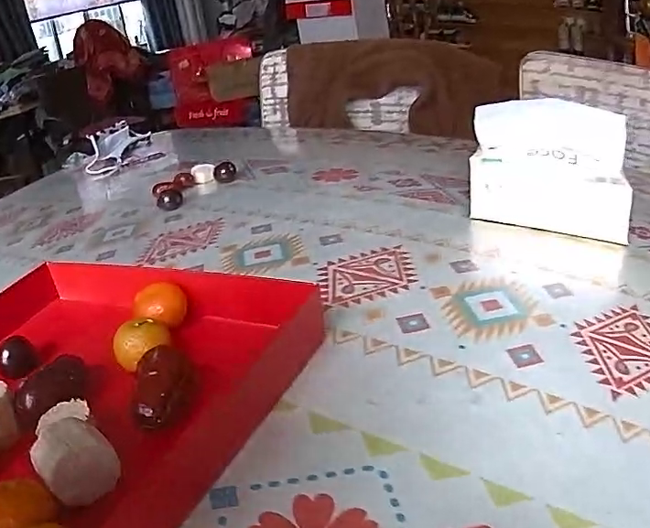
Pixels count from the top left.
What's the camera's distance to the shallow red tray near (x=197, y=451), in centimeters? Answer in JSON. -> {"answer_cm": 21.8}
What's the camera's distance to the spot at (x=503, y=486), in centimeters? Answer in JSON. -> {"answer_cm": 22.0}
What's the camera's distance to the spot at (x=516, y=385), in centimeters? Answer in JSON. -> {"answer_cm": 28.1}
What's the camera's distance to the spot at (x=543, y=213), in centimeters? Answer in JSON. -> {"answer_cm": 45.4}
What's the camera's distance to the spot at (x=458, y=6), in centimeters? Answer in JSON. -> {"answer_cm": 363.6}
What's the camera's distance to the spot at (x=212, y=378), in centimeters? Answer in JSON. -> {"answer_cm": 30.1}
